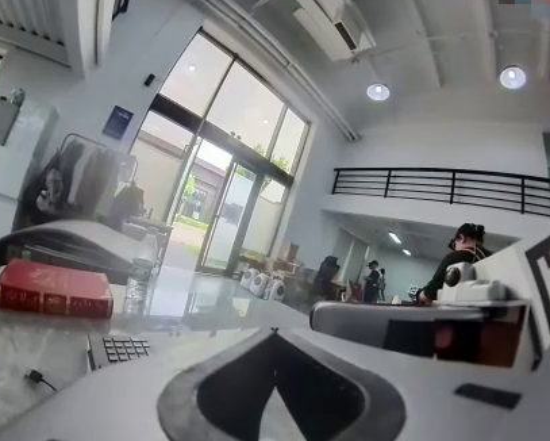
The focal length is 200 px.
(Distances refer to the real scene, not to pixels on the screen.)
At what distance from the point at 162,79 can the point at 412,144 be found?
5.61 meters

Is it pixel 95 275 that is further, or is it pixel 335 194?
pixel 335 194

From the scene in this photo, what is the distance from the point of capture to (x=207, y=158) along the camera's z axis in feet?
12.30

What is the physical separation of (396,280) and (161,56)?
8.69 metres

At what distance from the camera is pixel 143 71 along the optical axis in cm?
247.2

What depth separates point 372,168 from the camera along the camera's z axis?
5.03 metres

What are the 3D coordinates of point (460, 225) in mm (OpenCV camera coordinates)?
(3689, 63, 3284)

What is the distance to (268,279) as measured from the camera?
12.138ft

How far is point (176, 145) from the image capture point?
10.911ft

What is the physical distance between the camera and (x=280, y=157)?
16.220ft

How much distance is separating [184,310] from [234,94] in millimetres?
4507

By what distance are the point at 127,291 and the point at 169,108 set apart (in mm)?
3623

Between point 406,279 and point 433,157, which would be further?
point 406,279

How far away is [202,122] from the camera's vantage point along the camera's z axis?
3.52 m

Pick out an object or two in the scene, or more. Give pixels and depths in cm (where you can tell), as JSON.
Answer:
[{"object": "red book", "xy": [54, 290]}, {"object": "keyboard", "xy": [126, 346], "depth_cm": 30.0}, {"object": "point", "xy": [273, 333]}]

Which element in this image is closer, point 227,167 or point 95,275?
point 95,275

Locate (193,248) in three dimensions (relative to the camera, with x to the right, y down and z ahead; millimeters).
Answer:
(-1534, 521, 3697)

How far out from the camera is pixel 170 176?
10.840 feet
